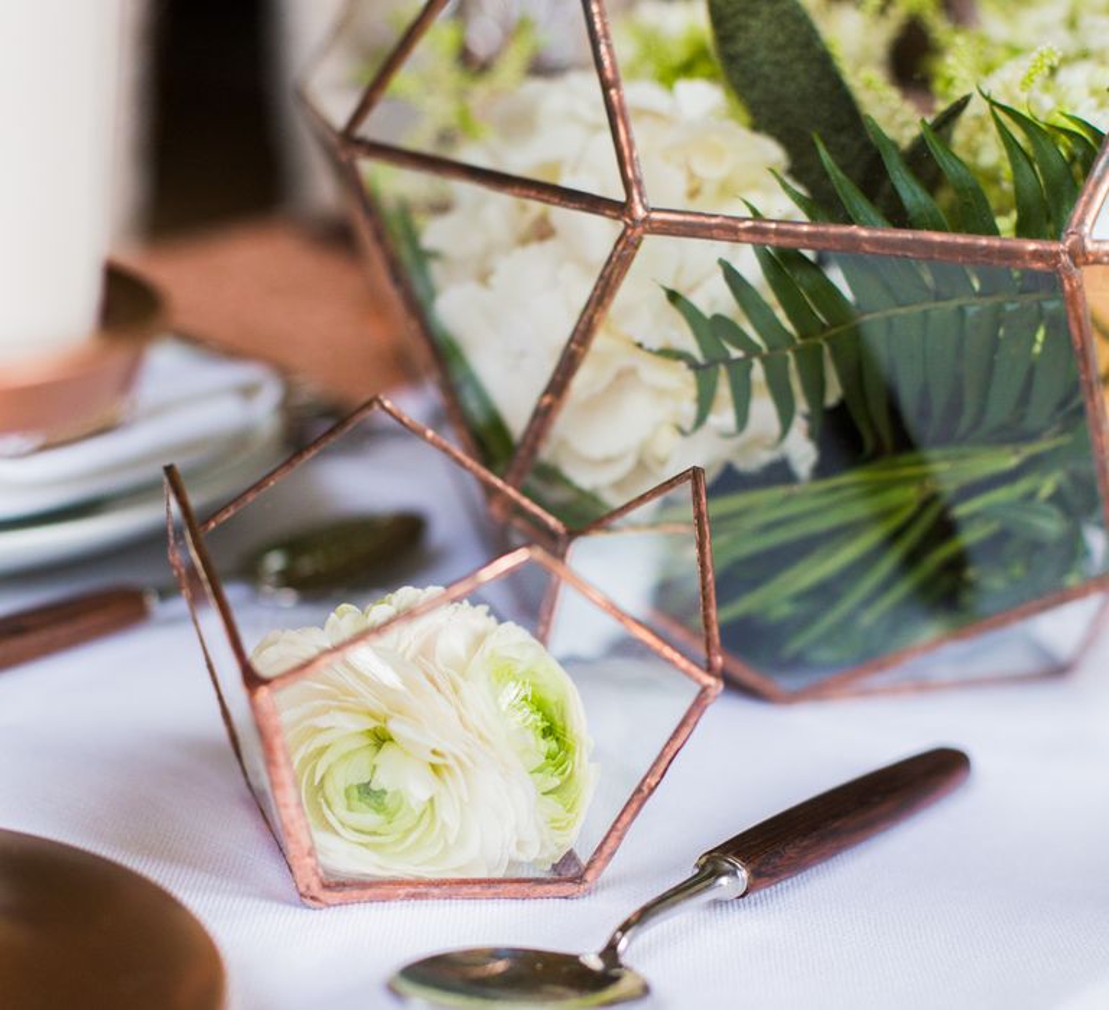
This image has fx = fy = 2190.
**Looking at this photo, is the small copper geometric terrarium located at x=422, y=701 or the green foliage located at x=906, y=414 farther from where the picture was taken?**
the green foliage

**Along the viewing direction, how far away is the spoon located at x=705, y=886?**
roughly 49.2 centimeters

